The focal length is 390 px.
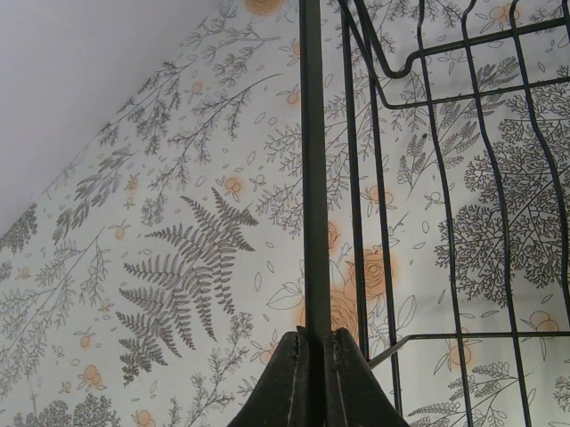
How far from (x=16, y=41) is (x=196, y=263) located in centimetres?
19.4

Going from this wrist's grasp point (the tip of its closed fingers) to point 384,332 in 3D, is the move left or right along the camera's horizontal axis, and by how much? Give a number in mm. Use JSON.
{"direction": "right", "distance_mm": 52}

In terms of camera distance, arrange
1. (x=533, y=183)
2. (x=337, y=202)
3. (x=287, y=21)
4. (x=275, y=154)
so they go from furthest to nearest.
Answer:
(x=287, y=21) > (x=275, y=154) > (x=337, y=202) > (x=533, y=183)

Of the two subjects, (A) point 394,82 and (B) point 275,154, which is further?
(B) point 275,154

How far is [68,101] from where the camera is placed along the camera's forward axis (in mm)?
322

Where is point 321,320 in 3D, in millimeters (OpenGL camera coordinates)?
(9, -25, -91)

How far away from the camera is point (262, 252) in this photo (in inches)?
10.62

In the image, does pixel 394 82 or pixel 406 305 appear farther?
pixel 394 82

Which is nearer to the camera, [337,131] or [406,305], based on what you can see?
[406,305]

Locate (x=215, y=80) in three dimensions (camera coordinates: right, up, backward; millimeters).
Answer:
(-56, 108, -317)

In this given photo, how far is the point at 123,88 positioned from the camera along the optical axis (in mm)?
341

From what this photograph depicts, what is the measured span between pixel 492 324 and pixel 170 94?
0.296 m

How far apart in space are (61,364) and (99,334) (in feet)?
0.140

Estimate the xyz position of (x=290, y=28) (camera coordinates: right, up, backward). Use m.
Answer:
(0.005, 0.144, -0.300)

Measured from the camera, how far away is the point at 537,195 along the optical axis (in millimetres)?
212

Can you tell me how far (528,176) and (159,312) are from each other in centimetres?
26.5

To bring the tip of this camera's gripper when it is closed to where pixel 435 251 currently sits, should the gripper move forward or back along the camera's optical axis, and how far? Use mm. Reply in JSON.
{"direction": "forward", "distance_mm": 132}

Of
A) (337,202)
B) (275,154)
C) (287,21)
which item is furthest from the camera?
(287,21)

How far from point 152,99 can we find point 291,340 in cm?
30.7

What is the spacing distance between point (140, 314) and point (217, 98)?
0.585ft

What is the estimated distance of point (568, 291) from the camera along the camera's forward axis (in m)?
0.197

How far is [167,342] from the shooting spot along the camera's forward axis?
0.930 ft

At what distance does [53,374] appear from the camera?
0.317 m

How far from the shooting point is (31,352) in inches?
13.03

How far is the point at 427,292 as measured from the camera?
224 mm

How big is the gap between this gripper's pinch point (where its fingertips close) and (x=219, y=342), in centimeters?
18.9

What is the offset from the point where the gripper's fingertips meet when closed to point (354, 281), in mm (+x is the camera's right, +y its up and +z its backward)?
(36, -9, -147)
